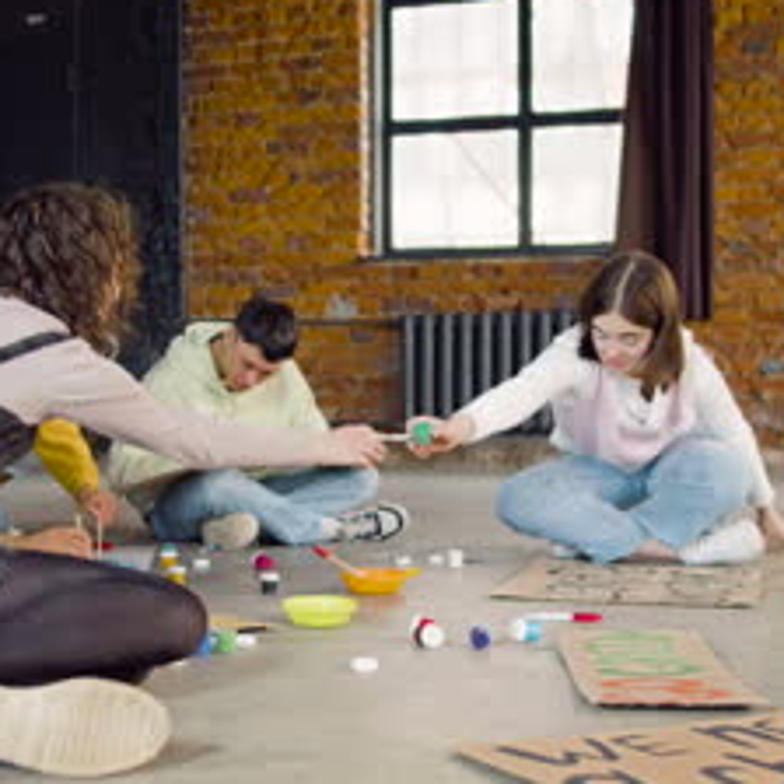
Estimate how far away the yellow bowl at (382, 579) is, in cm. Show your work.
Opposite edges: (340, 576), (414, 576)
Real size ≈ 15.7 cm
Size in the image = 414 - 340 = 74 px
Focal length ≈ 1480 px
Depth = focal length * real size / size in the image = 1480 * 15.7 / 74 = 314.0 cm
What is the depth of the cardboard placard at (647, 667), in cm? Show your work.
Opposite edges: (576, 692), (762, 697)
Real size ≈ 28.1 cm
Size in the image = sqrt((762 - 576)^2 + (697 - 692)^2) = 186 px
Depth = focal length * real size / size in the image = 1480 * 28.1 / 186 = 223.6 cm
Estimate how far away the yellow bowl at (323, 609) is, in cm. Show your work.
Opposite edges: (281, 610), (356, 610)
Real size ≈ 14.0 cm
Size in the image = 356 - 281 = 75 px
Depth = focal length * real size / size in the image = 1480 * 14.0 / 75 = 276.3 cm
